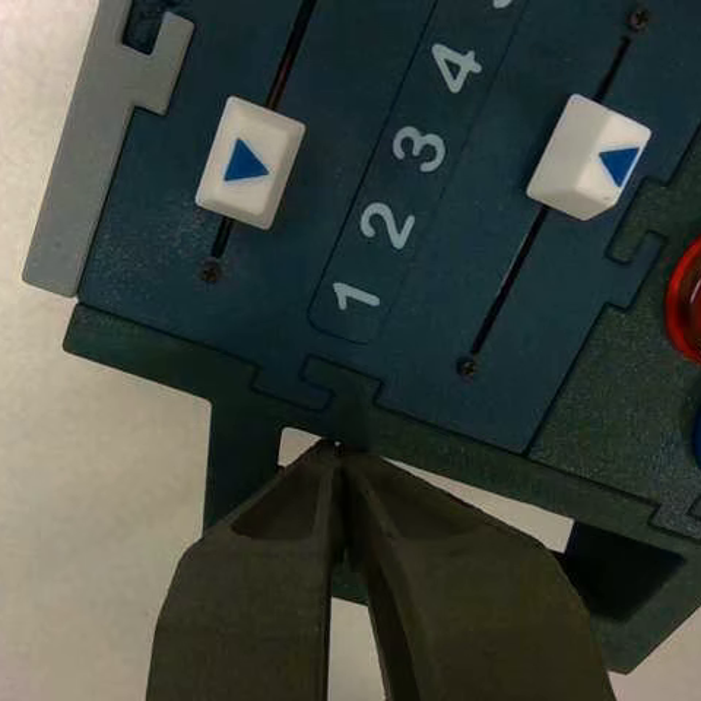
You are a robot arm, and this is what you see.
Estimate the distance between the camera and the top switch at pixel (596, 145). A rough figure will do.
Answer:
approximately 10 centimeters
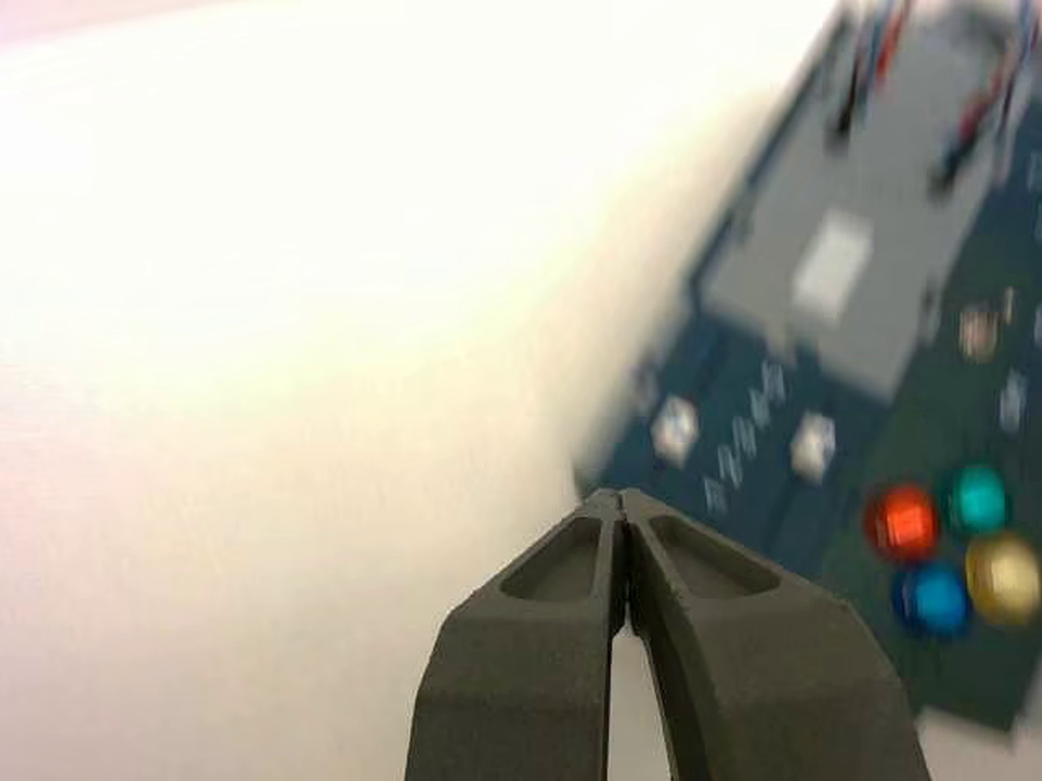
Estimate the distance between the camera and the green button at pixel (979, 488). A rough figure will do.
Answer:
approximately 30 centimeters
